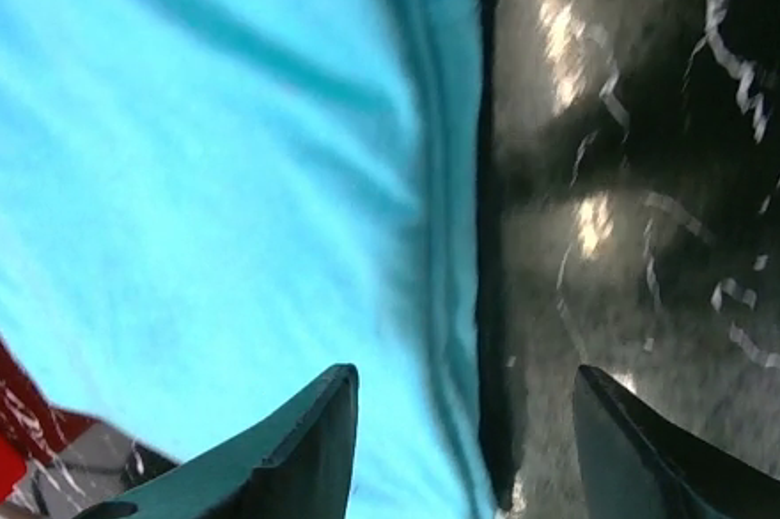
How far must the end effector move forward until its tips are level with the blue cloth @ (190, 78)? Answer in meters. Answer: 0.047
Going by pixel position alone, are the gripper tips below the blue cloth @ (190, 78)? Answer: yes
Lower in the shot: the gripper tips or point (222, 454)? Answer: point (222, 454)
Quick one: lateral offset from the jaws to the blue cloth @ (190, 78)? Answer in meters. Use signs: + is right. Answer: -0.058
